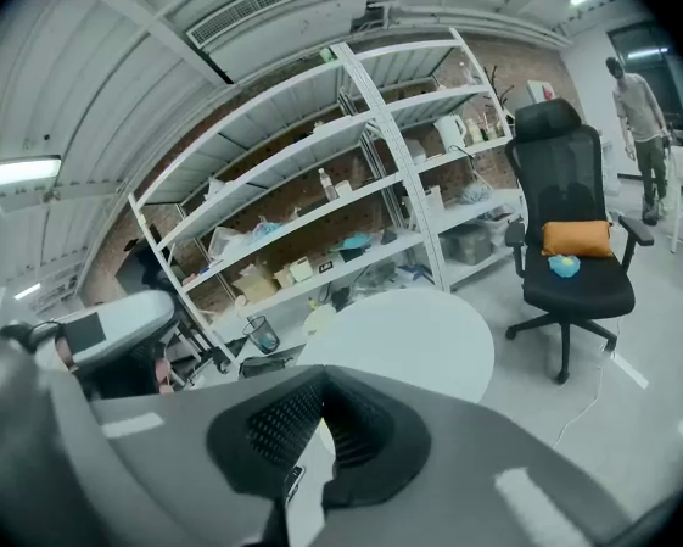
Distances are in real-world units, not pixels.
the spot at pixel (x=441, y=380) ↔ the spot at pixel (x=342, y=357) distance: 24.5 centimeters
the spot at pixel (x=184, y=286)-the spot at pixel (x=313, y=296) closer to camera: The spot at pixel (x=184, y=286)
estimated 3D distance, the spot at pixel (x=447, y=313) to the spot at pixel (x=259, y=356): 153.6 centimeters
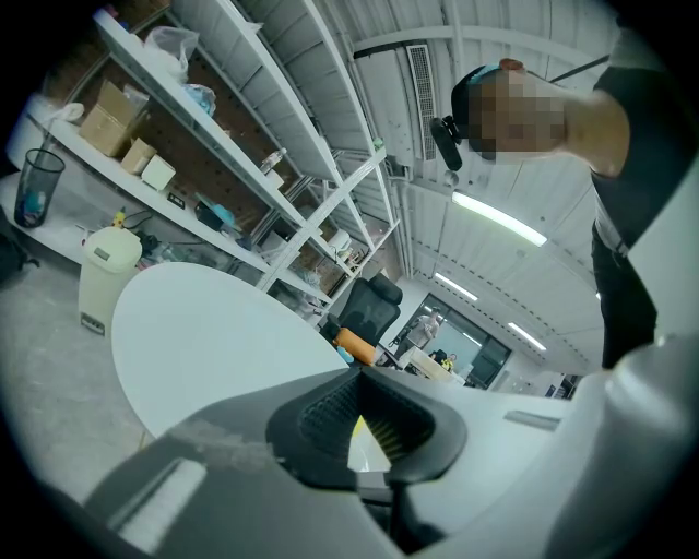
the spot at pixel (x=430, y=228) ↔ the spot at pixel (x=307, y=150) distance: 282.6 centimeters
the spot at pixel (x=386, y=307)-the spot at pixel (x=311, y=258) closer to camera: The spot at pixel (x=386, y=307)
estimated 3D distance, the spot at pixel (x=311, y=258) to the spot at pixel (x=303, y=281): 63.7 centimeters
